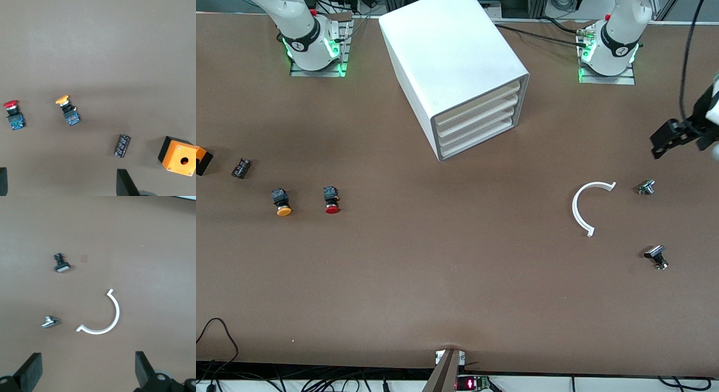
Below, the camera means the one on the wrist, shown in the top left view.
how far is the orange box at column 180, row 156 in front of gripper along the direction its pointing
A) 30.8 centimetres
B) 7.3 centimetres
C) 15.0 centimetres
Answer: A)
What's the spacing between the jaw tips and the small dark cylinder at column 122, row 145?
A) 39.0 centimetres
B) 60.3 centimetres
C) 93.1 centimetres
D) 25.3 centimetres
Answer: A)
Which side would I find the orange box at column 180, row 156 on relative to my fingers, left or right?
A) right
B) left
Answer: A)
